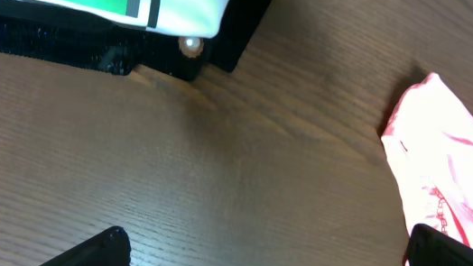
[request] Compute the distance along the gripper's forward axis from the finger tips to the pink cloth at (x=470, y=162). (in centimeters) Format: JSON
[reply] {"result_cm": 20.5}
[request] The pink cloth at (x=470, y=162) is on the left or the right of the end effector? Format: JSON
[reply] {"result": "right"}
